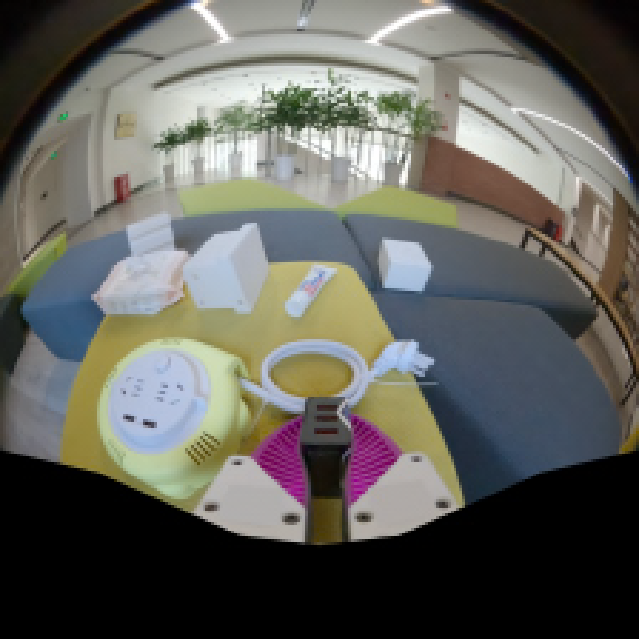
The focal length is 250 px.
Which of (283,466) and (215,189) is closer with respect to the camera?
(283,466)

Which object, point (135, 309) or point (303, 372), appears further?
point (135, 309)

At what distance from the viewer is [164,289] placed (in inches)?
10.88

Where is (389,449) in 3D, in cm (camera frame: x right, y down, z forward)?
(3.2, 6.1, 10.2)

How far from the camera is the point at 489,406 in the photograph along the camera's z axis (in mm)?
261

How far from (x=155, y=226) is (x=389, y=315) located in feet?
1.630

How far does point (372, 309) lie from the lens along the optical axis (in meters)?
0.328

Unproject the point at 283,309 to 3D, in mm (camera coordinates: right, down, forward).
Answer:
(-45, -12, 306)

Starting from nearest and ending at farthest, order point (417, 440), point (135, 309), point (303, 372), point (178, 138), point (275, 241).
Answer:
point (417, 440), point (303, 372), point (135, 309), point (275, 241), point (178, 138)

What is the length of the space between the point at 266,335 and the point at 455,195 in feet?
17.733

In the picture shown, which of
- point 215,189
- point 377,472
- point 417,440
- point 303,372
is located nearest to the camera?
point 377,472

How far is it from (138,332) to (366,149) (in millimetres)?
4887

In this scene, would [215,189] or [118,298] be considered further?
[215,189]

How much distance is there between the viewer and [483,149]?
147.16 inches

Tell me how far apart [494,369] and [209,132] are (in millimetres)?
6106

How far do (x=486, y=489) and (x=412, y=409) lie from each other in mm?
218

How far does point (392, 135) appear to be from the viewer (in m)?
3.467

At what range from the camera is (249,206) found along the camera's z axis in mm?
865

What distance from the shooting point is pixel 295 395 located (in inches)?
8.59

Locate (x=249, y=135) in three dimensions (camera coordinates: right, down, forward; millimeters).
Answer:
(-1486, -3870, 4030)

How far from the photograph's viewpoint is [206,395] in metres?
0.165

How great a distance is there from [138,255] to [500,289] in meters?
0.834

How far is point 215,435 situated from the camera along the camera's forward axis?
14.9 cm
